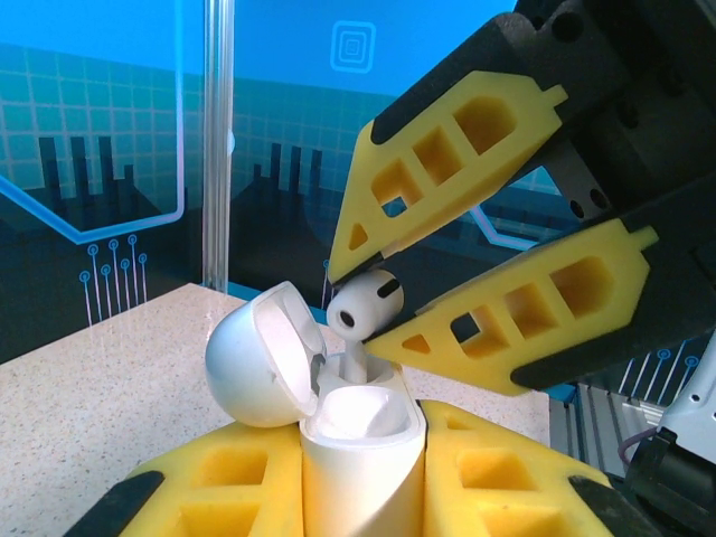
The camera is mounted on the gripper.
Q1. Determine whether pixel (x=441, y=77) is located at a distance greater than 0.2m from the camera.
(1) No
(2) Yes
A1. 1

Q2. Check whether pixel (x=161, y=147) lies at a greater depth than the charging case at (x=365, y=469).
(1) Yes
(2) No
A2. 1

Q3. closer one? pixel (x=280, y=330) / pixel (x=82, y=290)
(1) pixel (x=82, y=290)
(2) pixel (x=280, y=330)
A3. 2

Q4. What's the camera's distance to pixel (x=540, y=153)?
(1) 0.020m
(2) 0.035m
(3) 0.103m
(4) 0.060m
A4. 3

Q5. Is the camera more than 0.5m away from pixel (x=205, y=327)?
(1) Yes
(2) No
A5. 1

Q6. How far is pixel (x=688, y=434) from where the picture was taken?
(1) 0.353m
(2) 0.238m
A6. 1

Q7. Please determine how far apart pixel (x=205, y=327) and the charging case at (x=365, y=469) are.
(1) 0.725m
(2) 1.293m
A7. 1

